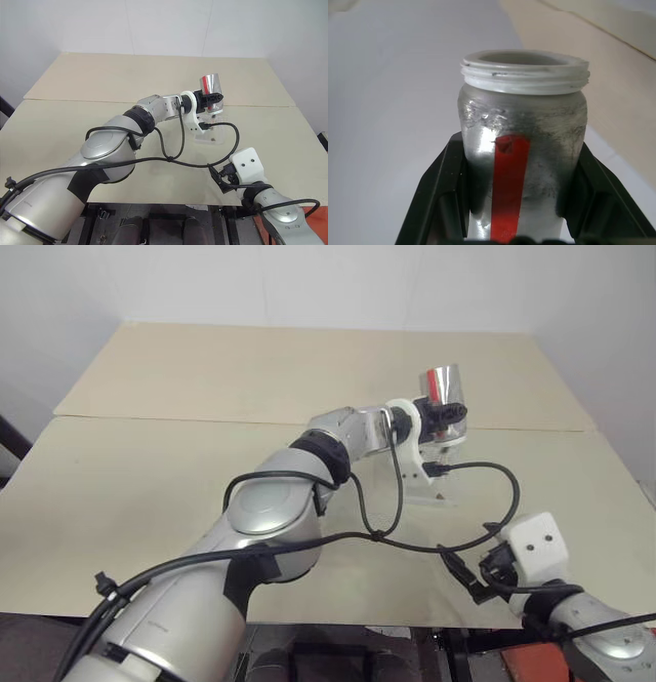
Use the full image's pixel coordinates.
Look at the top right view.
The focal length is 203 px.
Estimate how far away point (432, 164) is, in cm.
6.8
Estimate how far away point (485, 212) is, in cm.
7.0
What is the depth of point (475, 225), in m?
0.08
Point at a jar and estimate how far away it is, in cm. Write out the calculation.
Location: (520, 153)
Endpoints: (463, 144), (580, 149)
Span in pixels = √((580 - 463)² + (149 - 144)²) = 117 px
True span ≈ 3.7 cm
Distance from the camera = focal length × true span / span in pixels = 203 × 3.7 / 117 = 6.4 cm
